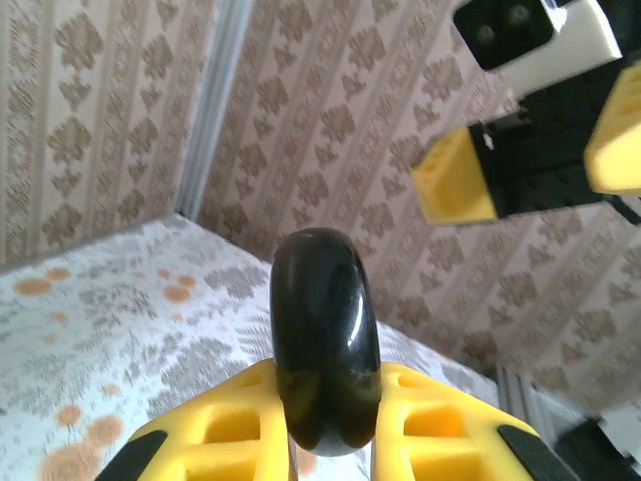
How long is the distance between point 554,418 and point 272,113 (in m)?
0.75

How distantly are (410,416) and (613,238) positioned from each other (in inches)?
28.45

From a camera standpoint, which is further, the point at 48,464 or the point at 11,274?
the point at 11,274

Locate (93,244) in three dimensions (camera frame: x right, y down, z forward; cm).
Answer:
(-37.5, 0.5, 63.1)

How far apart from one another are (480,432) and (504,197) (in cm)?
20.4

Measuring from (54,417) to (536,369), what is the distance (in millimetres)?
754

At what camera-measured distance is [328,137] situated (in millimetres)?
738

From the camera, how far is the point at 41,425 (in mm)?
363

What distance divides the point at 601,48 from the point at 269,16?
0.66 metres

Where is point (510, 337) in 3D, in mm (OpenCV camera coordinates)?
(350, 180, 728)

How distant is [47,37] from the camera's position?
0.47 m

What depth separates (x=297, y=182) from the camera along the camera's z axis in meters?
0.78

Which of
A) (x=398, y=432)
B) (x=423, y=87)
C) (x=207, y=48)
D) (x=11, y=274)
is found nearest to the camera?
(x=398, y=432)

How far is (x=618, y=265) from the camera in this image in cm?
63.7

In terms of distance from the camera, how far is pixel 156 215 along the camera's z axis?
821 millimetres

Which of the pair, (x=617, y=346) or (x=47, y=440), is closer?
(x=47, y=440)

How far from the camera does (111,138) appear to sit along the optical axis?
619mm

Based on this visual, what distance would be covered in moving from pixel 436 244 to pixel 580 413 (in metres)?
0.41

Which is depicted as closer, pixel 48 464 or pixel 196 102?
pixel 48 464

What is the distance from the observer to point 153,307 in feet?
1.82

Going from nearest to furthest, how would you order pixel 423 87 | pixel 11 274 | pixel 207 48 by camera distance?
pixel 11 274, pixel 423 87, pixel 207 48

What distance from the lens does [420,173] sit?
214 millimetres

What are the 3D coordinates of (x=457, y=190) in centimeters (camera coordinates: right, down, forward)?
(7.2, -2.7, 20.9)
